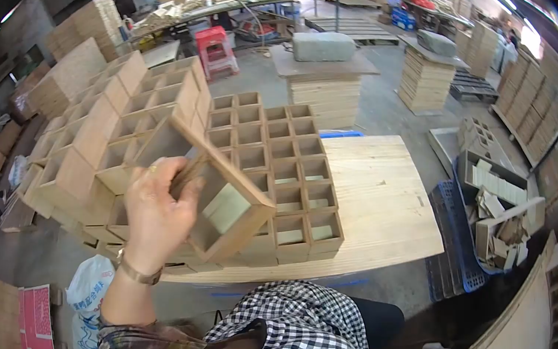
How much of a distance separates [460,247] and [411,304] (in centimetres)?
40.9

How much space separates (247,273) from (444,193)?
101.1 centimetres

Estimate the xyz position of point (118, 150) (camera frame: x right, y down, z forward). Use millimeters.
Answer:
(-355, -63, 415)

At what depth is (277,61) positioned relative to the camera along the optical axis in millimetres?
1141

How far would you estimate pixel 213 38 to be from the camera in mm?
1867

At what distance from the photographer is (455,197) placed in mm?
880

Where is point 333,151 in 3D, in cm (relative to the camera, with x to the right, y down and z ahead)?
(22.6, -9.7, 93.1)

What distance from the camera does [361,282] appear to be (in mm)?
1024

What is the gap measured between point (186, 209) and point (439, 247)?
88.0cm

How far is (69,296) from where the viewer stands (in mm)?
684

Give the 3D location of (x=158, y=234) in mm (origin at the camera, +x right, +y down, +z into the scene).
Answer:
(-116, 57, 192)

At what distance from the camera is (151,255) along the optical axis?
19.3 cm

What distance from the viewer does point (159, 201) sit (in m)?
0.19

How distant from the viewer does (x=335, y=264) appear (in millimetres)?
682

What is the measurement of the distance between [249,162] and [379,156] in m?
0.57

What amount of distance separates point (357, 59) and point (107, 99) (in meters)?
1.25

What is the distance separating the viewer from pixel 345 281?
100.0 cm
